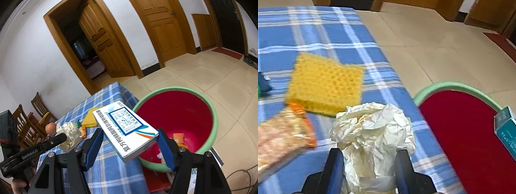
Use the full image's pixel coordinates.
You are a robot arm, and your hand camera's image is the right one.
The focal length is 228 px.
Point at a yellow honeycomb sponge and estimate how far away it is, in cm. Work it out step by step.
Position in the image: (324, 83)
Edges: (291, 77), (360, 95)
Span in pixels = √((360 - 291)² + (95 - 77)²) = 71 px
Real span ≈ 7.8 cm
Distance from the camera = focal length × real span / span in pixels = 228 × 7.8 / 71 = 25.0 cm
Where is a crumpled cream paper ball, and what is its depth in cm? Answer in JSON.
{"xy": [372, 144], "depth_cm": 11.5}
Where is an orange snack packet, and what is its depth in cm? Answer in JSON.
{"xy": [263, 148], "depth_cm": 16.8}
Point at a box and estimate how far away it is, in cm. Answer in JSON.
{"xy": [515, 144], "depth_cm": 15.3}
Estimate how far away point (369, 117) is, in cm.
12.7
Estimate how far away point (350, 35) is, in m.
0.348
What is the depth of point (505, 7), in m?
2.284
